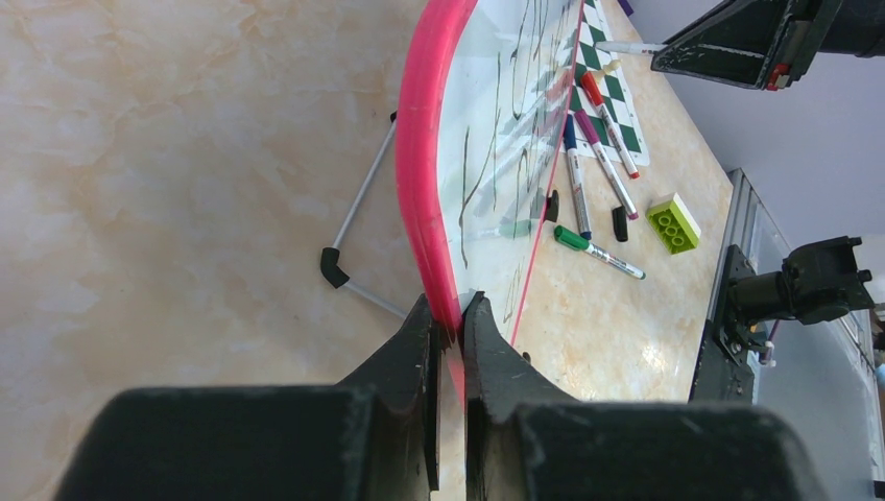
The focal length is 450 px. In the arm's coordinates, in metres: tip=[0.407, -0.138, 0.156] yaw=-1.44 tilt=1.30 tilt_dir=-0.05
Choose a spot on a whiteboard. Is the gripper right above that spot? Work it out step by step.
Whiteboard: at (489, 62)
Spot straight below the gripper: (313, 360)
Offset right in the picture ≈ -0.027 m (as if seen from straight overhead; perspective puts the point's pixel right of the landing spot)
Offset up in the picture ≈ 0.043 m
Picture right, in the arm's axes = (cos(yaw), sin(yaw)) = (cos(-1.44), sin(-1.44)) = (0.130, -0.991)
Picture up, in the arm's axes = (-sin(yaw), cos(yaw)) = (0.991, 0.130)
Move = offset right × picture right + offset up × picture up = -0.027 × (0.130, -0.991) + 0.043 × (0.991, 0.130) = (0.039, 0.032) m
New position = tip + move = (0.407, -0.138) + (0.039, 0.032) = (0.446, -0.106) m
Length of the move = √(0.039² + 0.032²) = 0.050 m
Lined up (within 0.02 m)? 0.050 ≥ 0.02, so no
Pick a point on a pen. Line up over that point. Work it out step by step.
Pen: at (581, 119)
Spot straight below the gripper: (313, 360)
Offset right in the picture ≈ 0.274 m
Offset up in the picture ≈ 0.292 m
Picture right, in the arm's axes = (cos(yaw), sin(yaw)) = (cos(-1.44), sin(-1.44)) = (0.130, -0.991)
Picture up, in the arm's axes = (-sin(yaw), cos(yaw)) = (0.991, 0.130)
Move = offset right × picture right + offset up × picture up = 0.274 × (0.130, -0.991) + 0.292 × (0.991, 0.130) = (0.325, -0.234) m
New position = tip + move = (0.407, -0.138) + (0.325, -0.234) = (0.732, -0.372) m
Length of the move = √(0.325² + (-0.234)²) = 0.400 m
Already lined up (within 0.02 m)? 0.400 ≥ 0.02, so no
